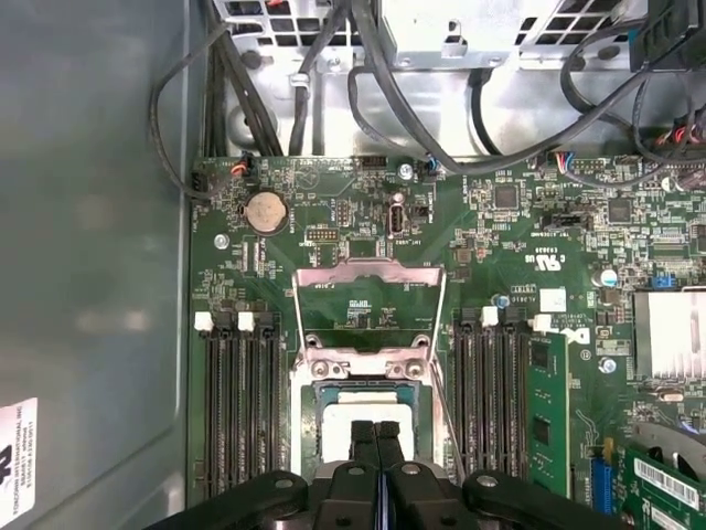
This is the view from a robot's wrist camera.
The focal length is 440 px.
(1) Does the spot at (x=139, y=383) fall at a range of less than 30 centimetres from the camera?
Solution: yes
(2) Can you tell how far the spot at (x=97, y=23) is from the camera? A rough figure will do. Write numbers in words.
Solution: fifteen centimetres
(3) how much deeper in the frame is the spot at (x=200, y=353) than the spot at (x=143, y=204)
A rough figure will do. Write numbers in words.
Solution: four centimetres
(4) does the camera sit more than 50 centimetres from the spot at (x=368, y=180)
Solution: no
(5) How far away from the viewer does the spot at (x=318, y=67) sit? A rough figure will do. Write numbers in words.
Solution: twenty-four centimetres
